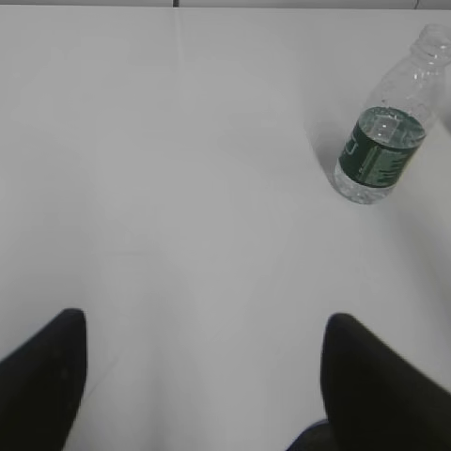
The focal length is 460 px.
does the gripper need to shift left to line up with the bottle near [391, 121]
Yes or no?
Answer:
No.
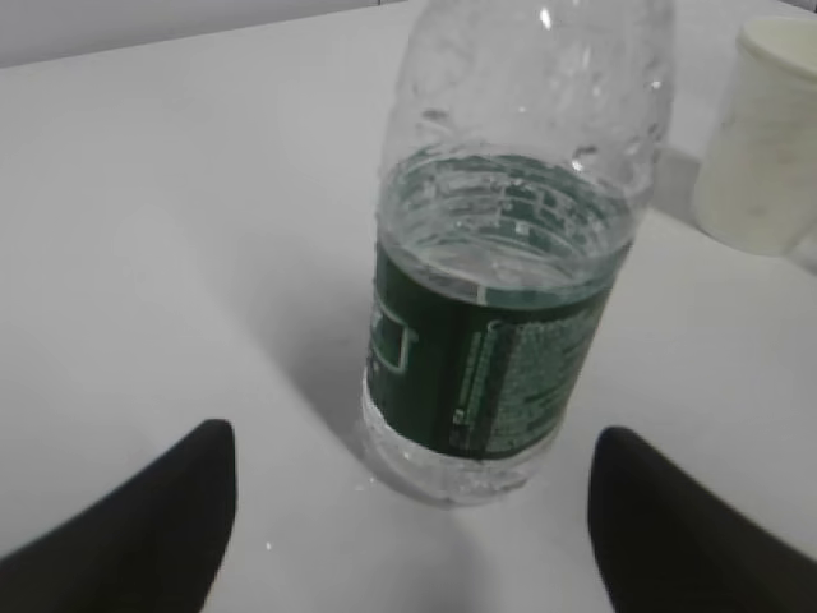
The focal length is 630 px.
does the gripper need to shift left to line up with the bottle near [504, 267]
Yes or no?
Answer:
No.
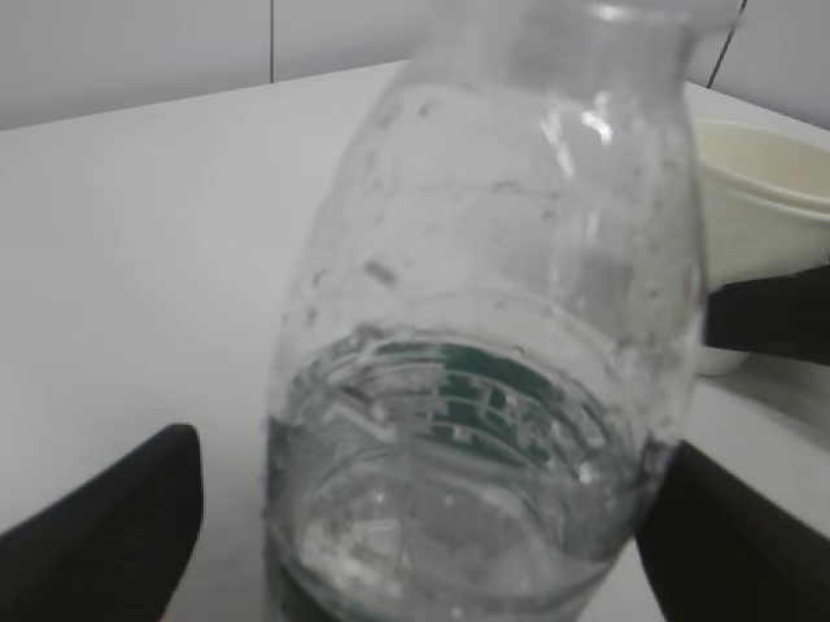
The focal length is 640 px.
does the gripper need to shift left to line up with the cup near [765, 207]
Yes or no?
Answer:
No.
